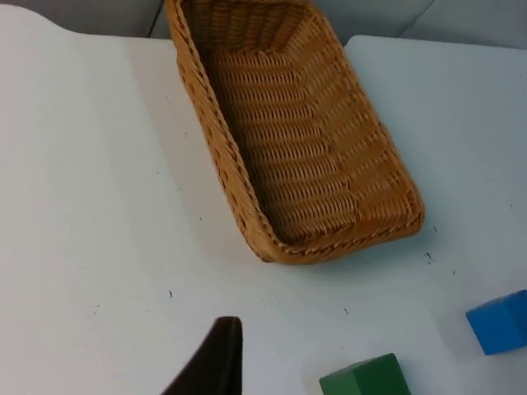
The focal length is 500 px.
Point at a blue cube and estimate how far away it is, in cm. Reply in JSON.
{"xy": [501, 322], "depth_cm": 53.0}
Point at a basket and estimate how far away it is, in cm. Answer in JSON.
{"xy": [296, 140], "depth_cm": 55.5}
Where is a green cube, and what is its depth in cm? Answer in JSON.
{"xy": [366, 379], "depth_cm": 40.6}
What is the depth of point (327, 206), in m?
0.529
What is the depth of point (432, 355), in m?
0.515
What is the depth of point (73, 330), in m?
0.371
